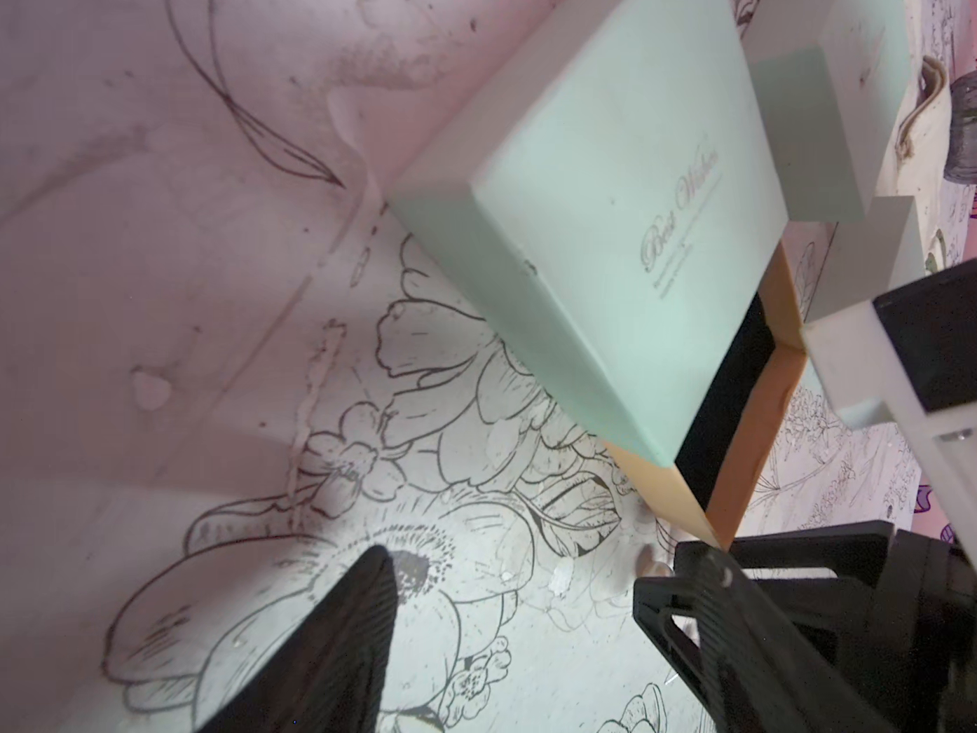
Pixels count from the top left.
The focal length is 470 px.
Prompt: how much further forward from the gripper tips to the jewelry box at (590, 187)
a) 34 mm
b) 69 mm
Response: a

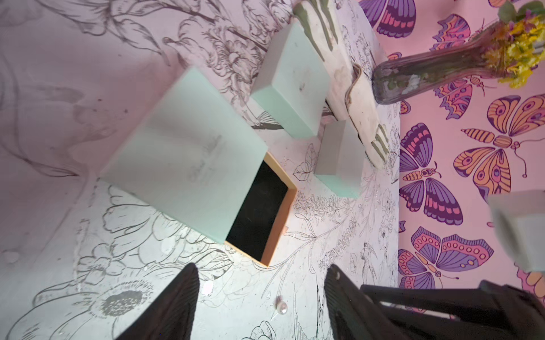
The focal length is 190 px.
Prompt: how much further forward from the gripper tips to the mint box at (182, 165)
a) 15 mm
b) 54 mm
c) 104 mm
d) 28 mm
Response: b

